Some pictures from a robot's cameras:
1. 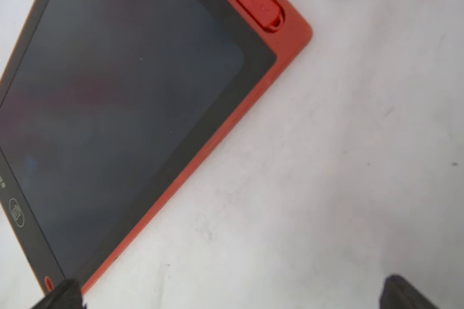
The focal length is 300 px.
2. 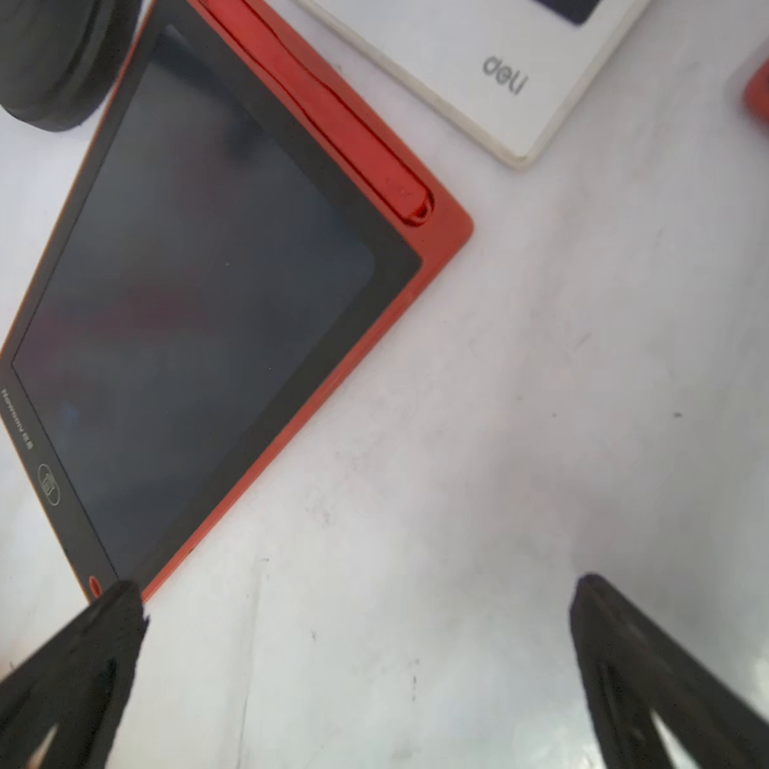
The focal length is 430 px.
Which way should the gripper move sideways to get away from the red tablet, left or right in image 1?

Right.

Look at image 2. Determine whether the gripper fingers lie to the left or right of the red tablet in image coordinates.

Right.

